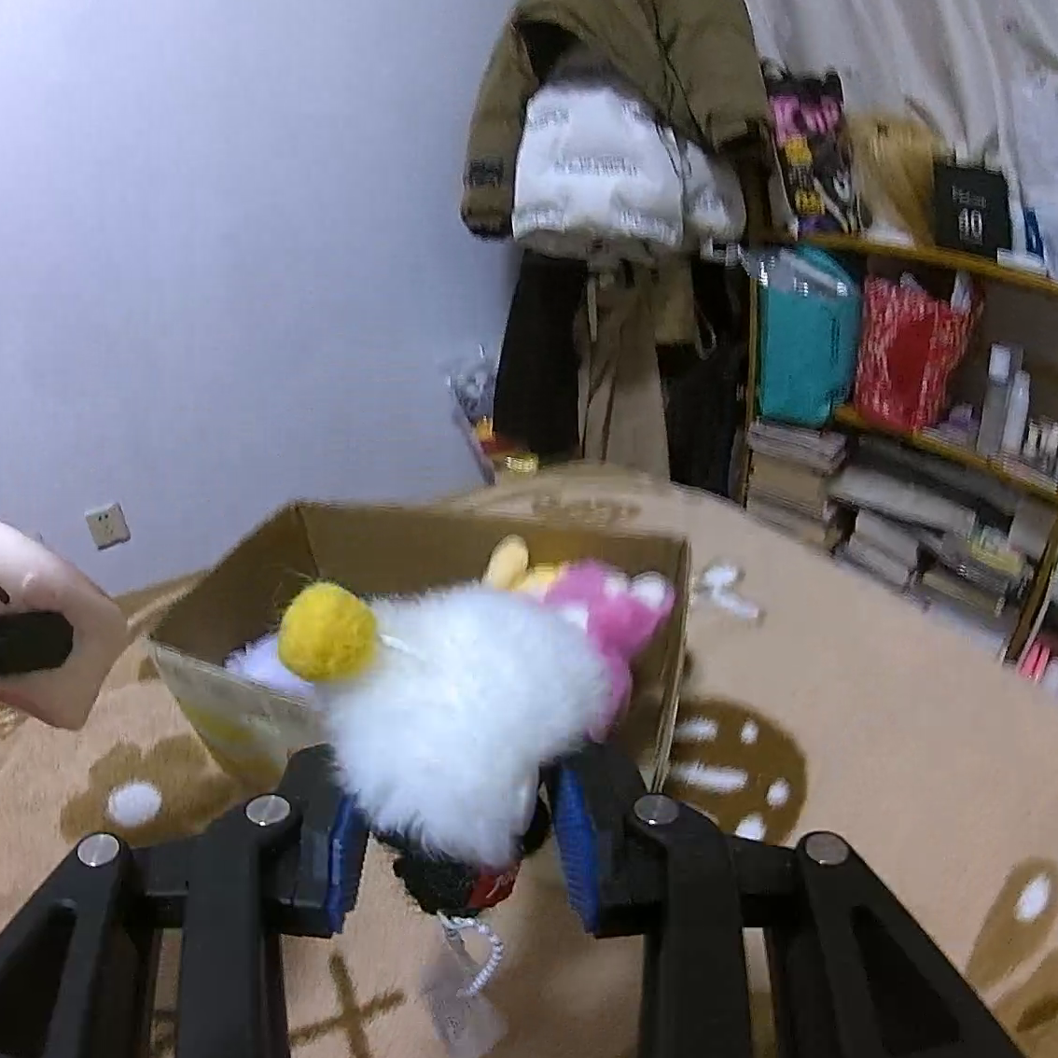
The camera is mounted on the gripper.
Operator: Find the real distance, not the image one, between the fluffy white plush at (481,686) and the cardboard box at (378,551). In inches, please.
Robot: It comes to 10.4 in.
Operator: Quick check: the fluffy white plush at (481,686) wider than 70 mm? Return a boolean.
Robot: False
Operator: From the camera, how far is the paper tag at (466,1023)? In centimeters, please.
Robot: I'd estimate 18.5 cm.
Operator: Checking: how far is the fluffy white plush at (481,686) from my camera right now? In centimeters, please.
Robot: 10.2 cm, roughly.
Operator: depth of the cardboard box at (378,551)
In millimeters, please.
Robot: Maybe 358 mm.
